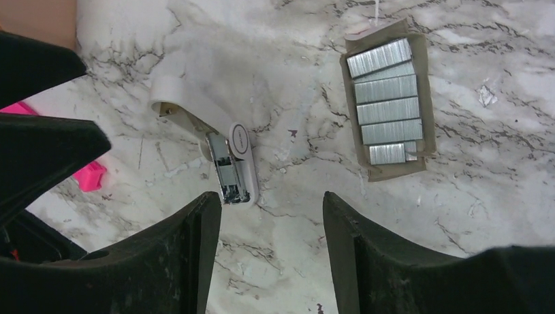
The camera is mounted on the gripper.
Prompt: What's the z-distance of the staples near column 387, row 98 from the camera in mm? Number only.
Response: 174

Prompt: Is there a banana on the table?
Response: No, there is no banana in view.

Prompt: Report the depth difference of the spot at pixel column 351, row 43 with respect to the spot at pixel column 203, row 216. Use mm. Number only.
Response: 64

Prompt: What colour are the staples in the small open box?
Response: The staples are silver.

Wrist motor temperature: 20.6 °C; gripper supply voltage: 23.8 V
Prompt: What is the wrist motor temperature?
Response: 20.6 °C

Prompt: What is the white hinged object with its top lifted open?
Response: An open stapler

